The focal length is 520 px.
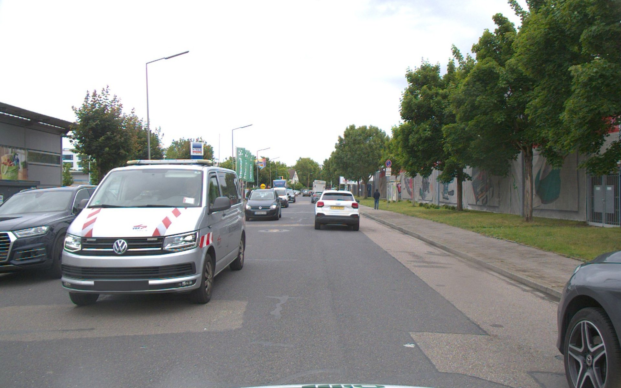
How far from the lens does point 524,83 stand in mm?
20303

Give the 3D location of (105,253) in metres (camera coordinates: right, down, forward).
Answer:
(-2.74, 0.78, 6.82)

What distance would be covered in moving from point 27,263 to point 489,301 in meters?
7.66

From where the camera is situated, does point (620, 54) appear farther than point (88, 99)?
No

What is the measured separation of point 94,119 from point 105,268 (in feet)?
71.1

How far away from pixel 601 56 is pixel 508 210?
17799 mm

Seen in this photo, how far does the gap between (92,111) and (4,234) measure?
1905cm

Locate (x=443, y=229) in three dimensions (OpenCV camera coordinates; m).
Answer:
(4.98, 1.44, 20.26)

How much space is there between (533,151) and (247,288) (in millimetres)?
17541

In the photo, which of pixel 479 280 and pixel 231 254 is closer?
pixel 231 254

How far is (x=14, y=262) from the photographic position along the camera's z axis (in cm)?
902

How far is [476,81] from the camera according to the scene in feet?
78.2

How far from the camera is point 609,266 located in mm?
3859

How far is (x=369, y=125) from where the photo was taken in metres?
77.8

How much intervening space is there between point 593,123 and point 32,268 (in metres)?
12.7

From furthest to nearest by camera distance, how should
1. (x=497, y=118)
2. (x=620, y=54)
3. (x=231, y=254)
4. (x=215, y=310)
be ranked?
(x=497, y=118) > (x=620, y=54) > (x=231, y=254) > (x=215, y=310)

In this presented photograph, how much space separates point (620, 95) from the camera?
1250 centimetres

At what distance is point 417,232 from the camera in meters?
19.3

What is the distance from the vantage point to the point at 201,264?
23.3 feet

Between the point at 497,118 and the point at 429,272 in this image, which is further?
the point at 497,118

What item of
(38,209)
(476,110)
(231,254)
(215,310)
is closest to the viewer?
(215,310)

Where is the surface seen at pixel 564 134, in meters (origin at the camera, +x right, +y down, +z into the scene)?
(7.49, -1.63, 15.74)

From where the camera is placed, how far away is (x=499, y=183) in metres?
31.2
